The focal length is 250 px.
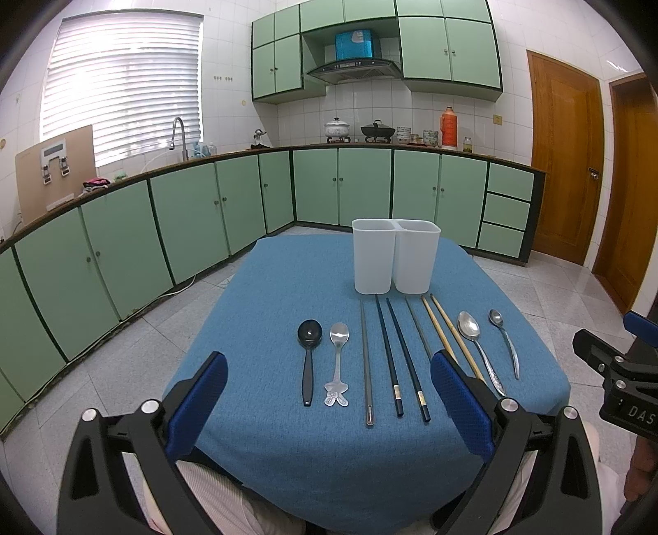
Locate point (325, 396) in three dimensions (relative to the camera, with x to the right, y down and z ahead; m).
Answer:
(-0.005, 0.130, 0.263)

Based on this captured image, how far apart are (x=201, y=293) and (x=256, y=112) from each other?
1.967 meters

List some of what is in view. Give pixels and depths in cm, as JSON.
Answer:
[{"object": "sink tap", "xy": [184, 150], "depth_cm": 147.0}, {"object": "white two-compartment holder", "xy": [395, 257], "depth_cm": 40.9}, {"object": "black spoon", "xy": [309, 358], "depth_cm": 30.9}, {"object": "smaller spoon", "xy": [497, 318], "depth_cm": 35.1}, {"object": "blue tablecloth", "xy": [288, 288], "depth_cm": 46.1}, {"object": "large silver spoon", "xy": [477, 346], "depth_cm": 30.9}]

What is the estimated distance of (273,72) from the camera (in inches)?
69.21

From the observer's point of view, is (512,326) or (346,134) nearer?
(512,326)

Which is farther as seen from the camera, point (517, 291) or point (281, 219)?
point (281, 219)

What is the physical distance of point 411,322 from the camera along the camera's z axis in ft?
1.209

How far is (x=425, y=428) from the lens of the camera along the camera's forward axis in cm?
21.8

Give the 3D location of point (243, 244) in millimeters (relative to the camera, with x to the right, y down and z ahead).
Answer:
(-643, -271, 1797)

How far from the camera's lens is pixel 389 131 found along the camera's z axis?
1.785m

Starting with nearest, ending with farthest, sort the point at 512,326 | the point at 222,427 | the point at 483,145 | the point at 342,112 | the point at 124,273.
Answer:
the point at 222,427 → the point at 512,326 → the point at 124,273 → the point at 483,145 → the point at 342,112

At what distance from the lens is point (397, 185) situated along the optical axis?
1.776 meters

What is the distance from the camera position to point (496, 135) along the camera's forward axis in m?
1.574

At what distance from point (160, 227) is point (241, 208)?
2.148 feet

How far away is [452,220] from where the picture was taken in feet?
5.566

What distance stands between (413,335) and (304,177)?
2052 mm

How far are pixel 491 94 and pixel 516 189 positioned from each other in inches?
31.76

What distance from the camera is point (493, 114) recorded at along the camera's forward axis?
1487mm
